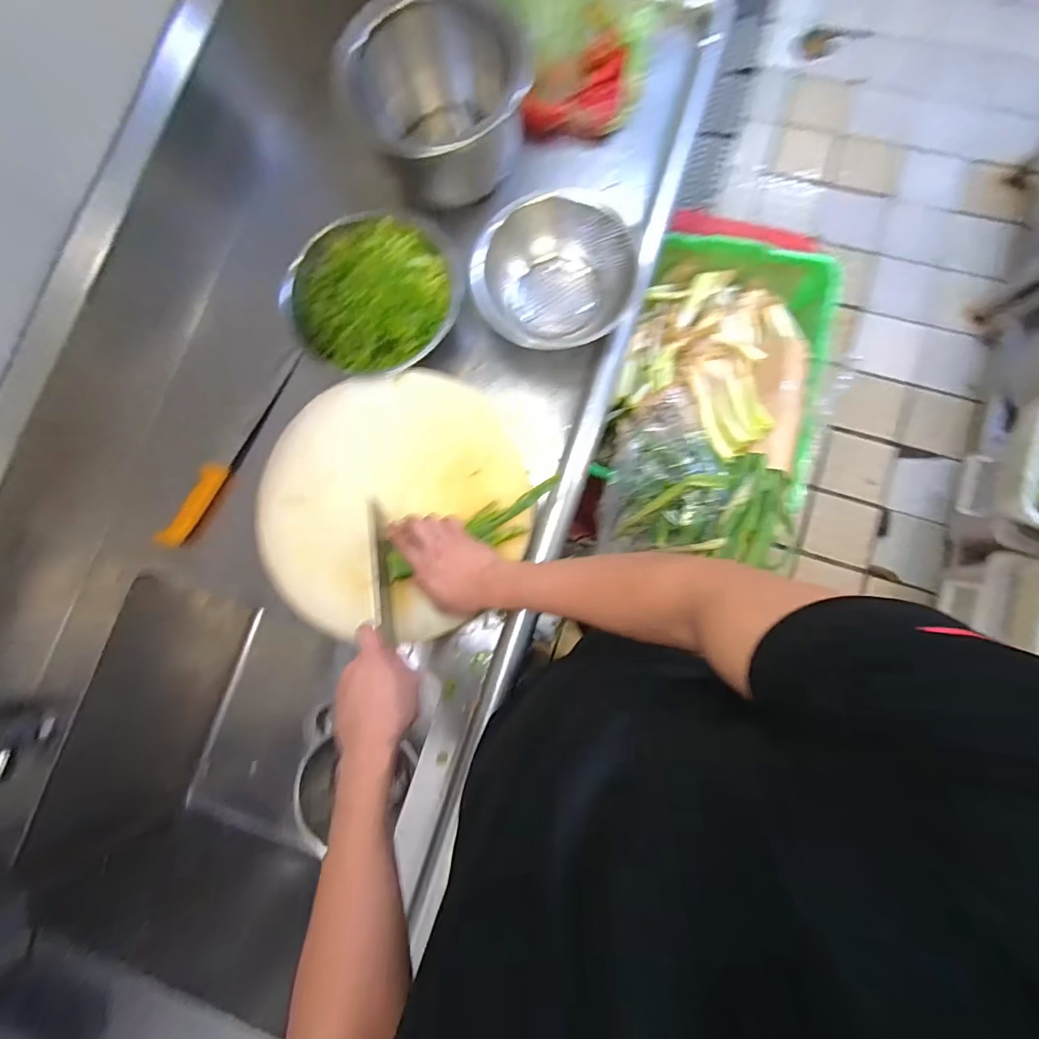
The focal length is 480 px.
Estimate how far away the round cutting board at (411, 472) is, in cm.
62.6
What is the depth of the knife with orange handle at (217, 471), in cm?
74.6
